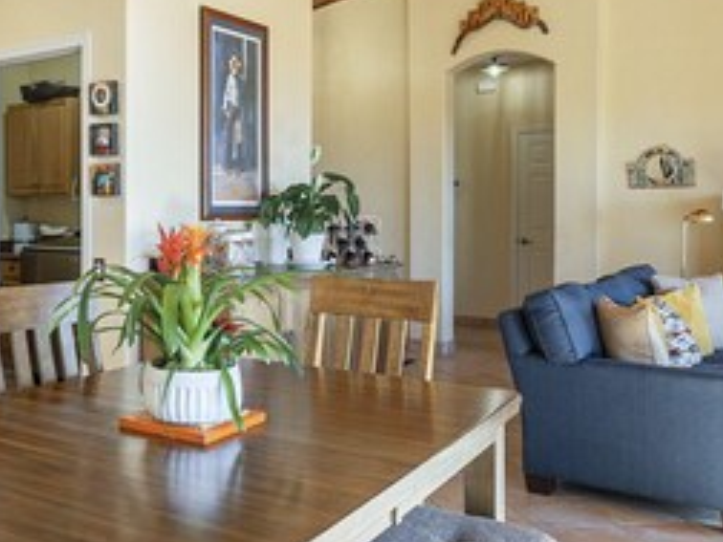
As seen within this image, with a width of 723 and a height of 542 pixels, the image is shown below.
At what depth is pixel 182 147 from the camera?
4.03 m

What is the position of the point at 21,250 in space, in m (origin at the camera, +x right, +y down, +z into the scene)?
(-2.35, -0.13, 5.44)

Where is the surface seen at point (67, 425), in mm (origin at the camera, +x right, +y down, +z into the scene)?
(-610, 320, 1668)

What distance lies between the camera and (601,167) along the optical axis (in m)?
6.72

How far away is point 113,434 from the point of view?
163 centimetres

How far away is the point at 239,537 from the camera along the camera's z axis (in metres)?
1.17

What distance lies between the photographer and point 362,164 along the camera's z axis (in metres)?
7.57

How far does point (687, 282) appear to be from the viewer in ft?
15.8

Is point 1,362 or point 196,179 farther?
point 196,179

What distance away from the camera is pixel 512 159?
8352 mm

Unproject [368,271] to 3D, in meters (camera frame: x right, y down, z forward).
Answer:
(0.01, -0.01, 5.44)

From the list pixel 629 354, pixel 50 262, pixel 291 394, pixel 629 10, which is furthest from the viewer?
pixel 629 10

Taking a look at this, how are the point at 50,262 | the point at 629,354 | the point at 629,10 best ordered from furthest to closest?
the point at 629,10 → the point at 50,262 → the point at 629,354

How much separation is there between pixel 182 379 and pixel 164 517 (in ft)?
1.37

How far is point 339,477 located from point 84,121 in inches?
113

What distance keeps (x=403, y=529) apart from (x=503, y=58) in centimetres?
585

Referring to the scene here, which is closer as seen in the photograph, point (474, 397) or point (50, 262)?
point (474, 397)

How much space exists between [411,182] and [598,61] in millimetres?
1681

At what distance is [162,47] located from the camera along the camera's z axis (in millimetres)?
3837

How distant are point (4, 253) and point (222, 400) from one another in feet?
14.3

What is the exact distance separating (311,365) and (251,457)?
0.93m

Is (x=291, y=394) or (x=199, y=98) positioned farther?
(x=199, y=98)

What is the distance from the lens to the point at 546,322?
11.9 ft
